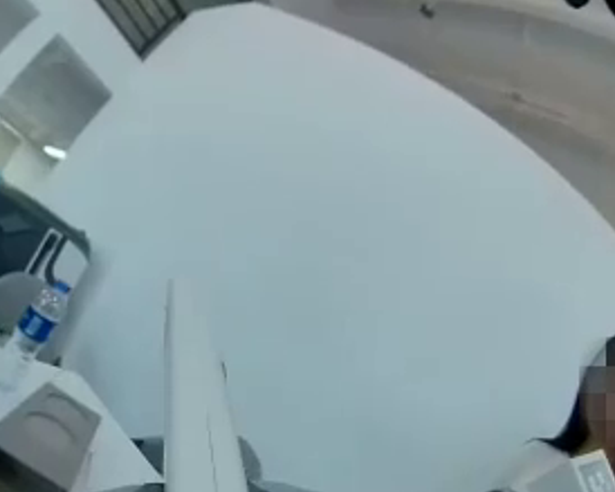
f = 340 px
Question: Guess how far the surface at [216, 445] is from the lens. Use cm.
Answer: The camera is 9.2 cm from the surface at [216, 445].

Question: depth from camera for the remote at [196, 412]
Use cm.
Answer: It's 9.9 cm away.

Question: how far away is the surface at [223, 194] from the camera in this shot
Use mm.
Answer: I'd say 1773 mm.

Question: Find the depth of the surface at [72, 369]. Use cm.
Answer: Looks like 135.1 cm.

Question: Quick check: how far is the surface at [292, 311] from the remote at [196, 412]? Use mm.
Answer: Close to 1264 mm.

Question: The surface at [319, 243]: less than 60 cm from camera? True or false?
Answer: false

